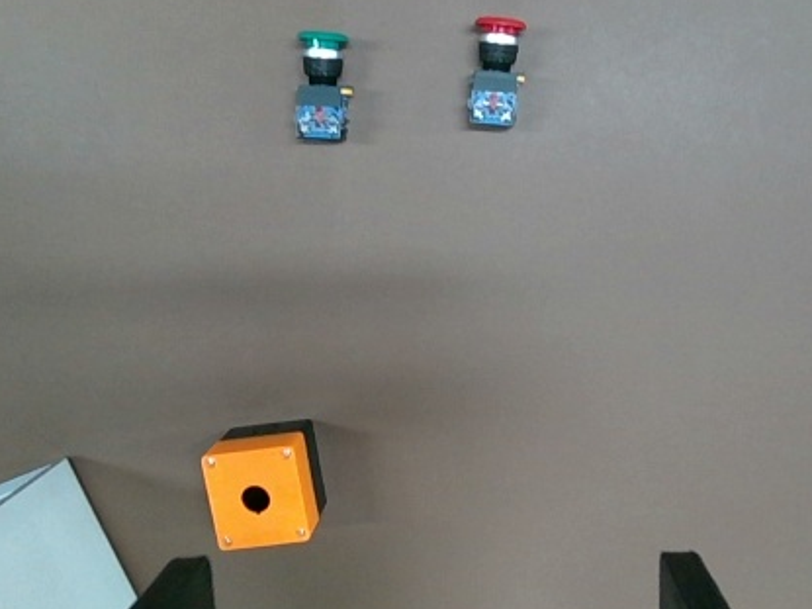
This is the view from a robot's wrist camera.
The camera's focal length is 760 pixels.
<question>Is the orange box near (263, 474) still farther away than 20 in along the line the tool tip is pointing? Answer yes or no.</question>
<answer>No.</answer>
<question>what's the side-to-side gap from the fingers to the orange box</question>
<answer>Left: 6.2 in.</answer>
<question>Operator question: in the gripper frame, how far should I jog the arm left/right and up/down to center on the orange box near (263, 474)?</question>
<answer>Left: 6.2 in, down: 5.0 in.</answer>
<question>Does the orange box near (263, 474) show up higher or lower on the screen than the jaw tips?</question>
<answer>Higher.</answer>
